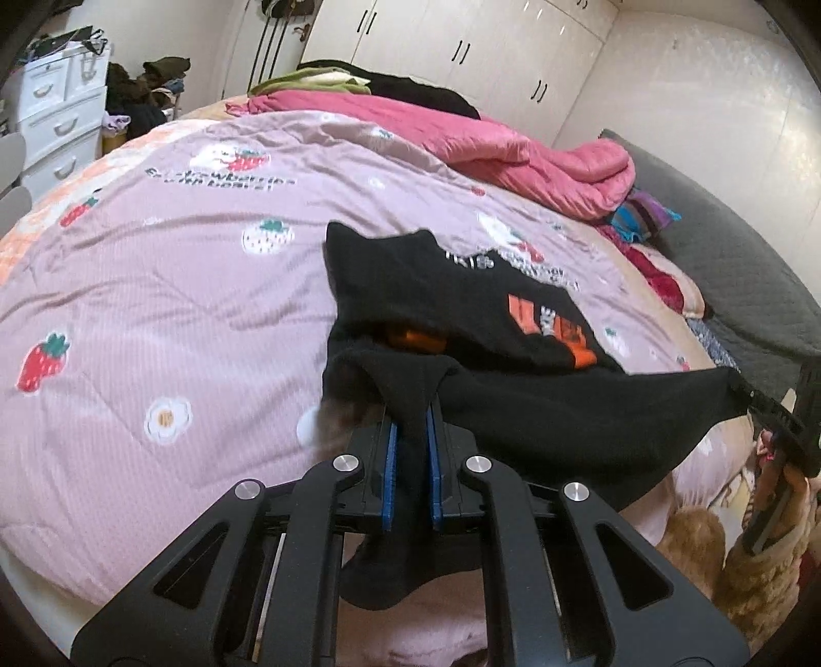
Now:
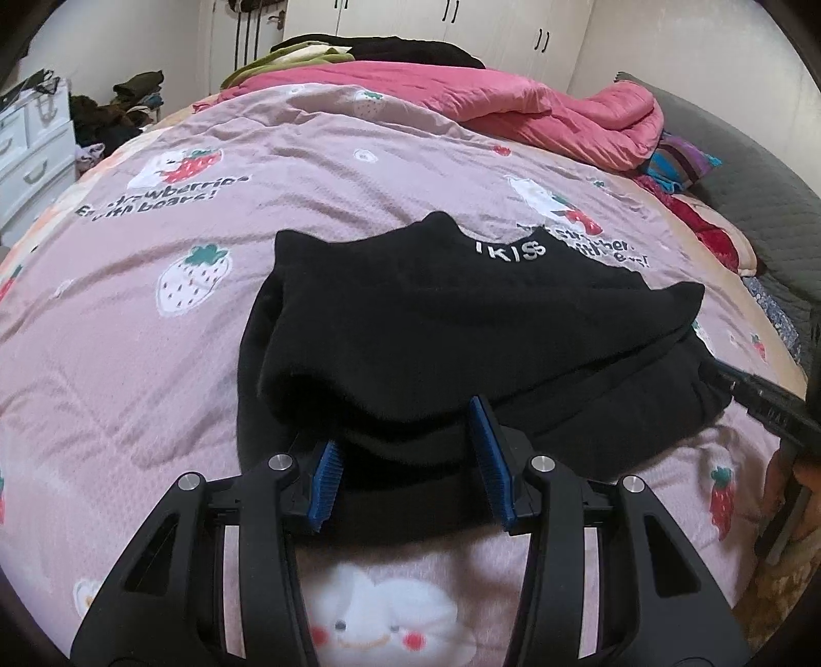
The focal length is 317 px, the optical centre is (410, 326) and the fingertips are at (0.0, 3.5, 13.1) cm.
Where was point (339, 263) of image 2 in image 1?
[367, 245]
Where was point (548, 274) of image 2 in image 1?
[494, 280]
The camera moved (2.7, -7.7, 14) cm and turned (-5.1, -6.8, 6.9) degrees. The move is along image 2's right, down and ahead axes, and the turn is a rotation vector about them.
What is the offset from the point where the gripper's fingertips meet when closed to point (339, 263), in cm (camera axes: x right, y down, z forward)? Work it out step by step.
In image 1: (367, 245)
Lens distortion: small
With the camera's turn undone = (367, 245) rotated by (5.1, 6.8, -6.9) degrees = (393, 219)
Shift in x = 393 − 339 = 54 px
Pixels from centre = 393 − 410 = -17 px
Depth = (focal length × move right − pixels from centre × move ahead) ÷ shift = (317 × 2.7 − (-17) × 14) ÷ 54 = (855.9 − (-238)) ÷ 54 = 1093.9 ÷ 54 = 20.3 cm
Right of the camera ≈ -4.6 cm
Down from the camera ≈ -4.2 cm
From the fingertips = (right, down, depth) − fingertips = (-4.6, -4.2, 20.3) − (0.0, 3.5, 13.1) = (-4.6, -7.7, 7.2) cm
Between the fingers? no
